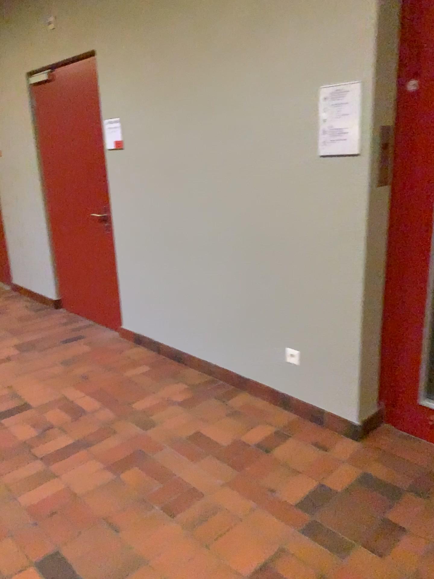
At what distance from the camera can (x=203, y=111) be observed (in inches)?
109

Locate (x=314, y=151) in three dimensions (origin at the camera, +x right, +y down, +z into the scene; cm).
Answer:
(47, -63, 229)

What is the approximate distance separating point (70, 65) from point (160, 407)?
271 centimetres

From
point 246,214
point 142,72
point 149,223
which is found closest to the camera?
point 246,214

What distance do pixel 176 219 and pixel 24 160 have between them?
7.94ft

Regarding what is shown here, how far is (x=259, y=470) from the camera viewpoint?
2246 millimetres

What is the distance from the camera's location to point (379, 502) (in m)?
2.01

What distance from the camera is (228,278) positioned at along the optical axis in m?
2.92

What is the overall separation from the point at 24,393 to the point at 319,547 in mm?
2042

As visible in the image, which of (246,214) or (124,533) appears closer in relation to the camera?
(124,533)

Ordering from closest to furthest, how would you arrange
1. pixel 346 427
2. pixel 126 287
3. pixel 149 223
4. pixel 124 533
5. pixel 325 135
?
pixel 124 533 → pixel 325 135 → pixel 346 427 → pixel 149 223 → pixel 126 287

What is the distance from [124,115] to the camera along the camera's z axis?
334 cm

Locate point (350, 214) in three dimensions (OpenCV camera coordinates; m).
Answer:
(0.62, -0.32, 2.23)

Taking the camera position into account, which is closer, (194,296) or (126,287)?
(194,296)

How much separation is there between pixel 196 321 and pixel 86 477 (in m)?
1.28

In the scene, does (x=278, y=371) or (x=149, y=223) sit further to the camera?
(x=149, y=223)

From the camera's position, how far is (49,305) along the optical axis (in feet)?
16.1

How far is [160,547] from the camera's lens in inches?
72.0

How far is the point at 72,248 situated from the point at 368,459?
3157 mm

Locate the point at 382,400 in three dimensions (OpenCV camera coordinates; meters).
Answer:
(0.87, 0.62, 2.53)

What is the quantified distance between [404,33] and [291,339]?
1551 mm

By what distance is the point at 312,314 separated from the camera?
251 centimetres

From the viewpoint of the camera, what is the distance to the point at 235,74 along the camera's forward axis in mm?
2553
